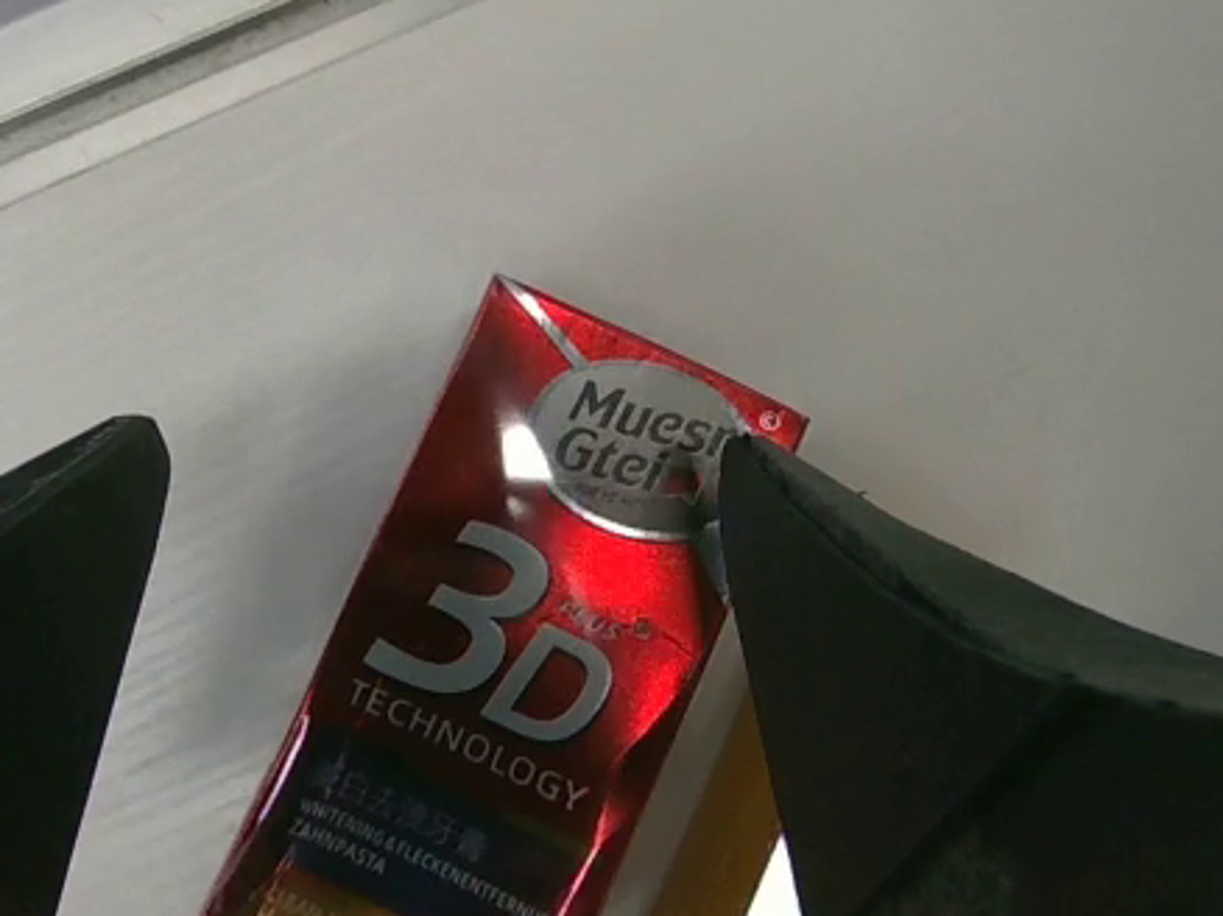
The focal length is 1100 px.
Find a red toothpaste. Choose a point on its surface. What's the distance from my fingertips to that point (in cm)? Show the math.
Where the fingertips would meet: at (437, 454), depth ≈ 14.9 cm
Red toothpaste: at (439, 825), depth ≈ 16.3 cm
Ahead = object depth - fingertip depth = 16.3 - 14.9 = 1.4 cm
Right of the fingertips ≈ 0.0 cm
Down from the fingertips ≈ 5.7 cm
Total distance = sqrt(ahead^2 + right^2 + down^2) = sqrt(1.4^2 + 0.0^2 + 5.7^2) = 5.9 cm
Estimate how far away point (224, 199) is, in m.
0.22
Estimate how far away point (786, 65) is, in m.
0.23
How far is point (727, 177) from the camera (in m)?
0.22
